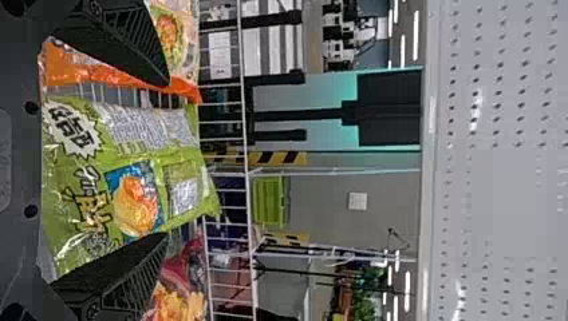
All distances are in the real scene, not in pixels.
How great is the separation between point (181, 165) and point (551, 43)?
44.3cm

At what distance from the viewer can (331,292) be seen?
7.749 meters

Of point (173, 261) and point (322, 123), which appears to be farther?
point (322, 123)

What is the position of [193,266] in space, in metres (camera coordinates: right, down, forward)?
(-0.116, 0.139, 0.372)

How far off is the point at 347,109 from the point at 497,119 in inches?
36.00

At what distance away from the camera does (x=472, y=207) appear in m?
0.371

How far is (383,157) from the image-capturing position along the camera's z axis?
2.000m

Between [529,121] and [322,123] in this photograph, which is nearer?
[529,121]

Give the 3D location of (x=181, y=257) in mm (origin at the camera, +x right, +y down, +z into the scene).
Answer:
(-132, 126, 371)

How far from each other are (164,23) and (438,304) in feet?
1.622

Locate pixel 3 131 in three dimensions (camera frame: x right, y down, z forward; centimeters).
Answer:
(-7.7, -0.8, 7.9)

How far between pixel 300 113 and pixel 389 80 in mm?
418

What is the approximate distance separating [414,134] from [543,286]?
1.014 meters

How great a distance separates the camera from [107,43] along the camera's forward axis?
0.141 meters

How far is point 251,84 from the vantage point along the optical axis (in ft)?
5.316

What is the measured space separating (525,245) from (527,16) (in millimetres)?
277

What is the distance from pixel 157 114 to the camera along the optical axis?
0.320m

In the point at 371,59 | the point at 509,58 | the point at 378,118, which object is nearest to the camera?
the point at 509,58

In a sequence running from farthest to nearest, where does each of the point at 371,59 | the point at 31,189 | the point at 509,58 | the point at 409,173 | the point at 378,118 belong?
the point at 371,59 > the point at 409,173 > the point at 378,118 > the point at 509,58 > the point at 31,189

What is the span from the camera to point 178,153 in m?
0.329

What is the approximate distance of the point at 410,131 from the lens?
1296 millimetres

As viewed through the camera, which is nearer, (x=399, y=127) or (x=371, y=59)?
(x=399, y=127)

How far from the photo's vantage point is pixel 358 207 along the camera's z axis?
205.9 centimetres
